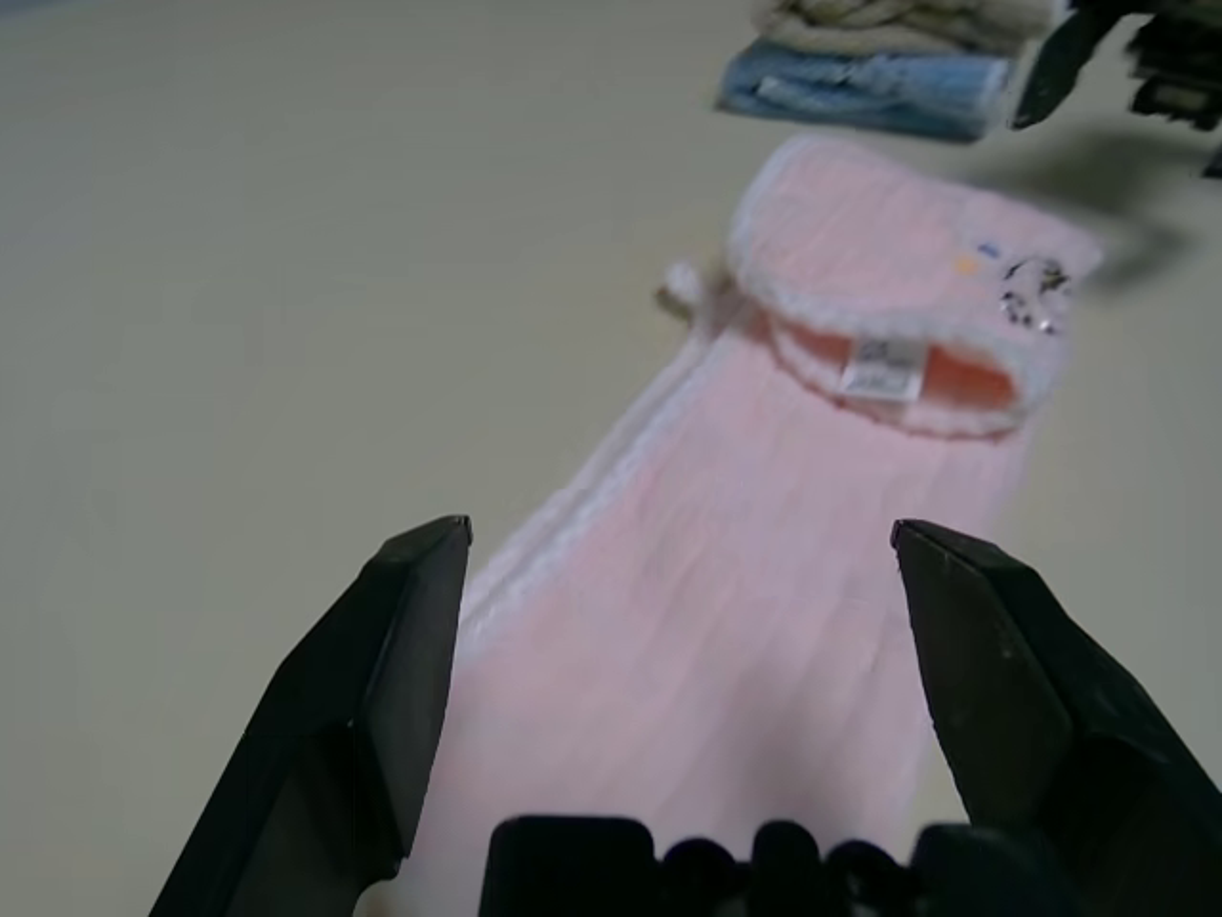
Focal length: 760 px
Input: How far from the camera would you say the towel at pixel (944, 96) is?
(A) 44.0 cm
(B) 26.3 cm
Output: A
Input: How much jaw opening does the small white label require?
(A) 2.6 cm
(B) 5.4 cm
(C) 11.6 cm
Output: A
Input: Estimate the actual length of the towel at pixel (944, 96).
(A) 6.2 cm
(B) 10.2 cm
(C) 16.9 cm
Output: C
